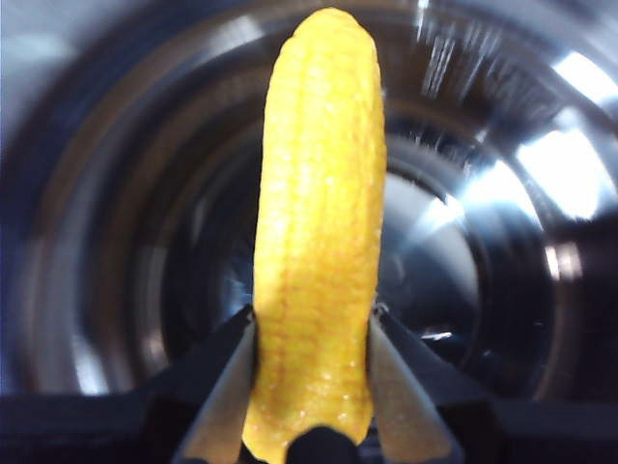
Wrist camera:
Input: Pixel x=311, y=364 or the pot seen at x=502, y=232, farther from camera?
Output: The pot seen at x=502, y=232.
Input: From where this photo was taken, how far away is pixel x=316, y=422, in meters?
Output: Around 0.113 meters.
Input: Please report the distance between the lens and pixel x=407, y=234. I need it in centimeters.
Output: Around 23.7 centimeters.
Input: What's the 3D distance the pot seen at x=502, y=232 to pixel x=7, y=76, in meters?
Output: Around 0.286 meters.
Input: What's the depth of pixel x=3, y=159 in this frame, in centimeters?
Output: Around 16.4 centimeters.
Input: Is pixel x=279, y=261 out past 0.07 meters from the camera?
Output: Yes.
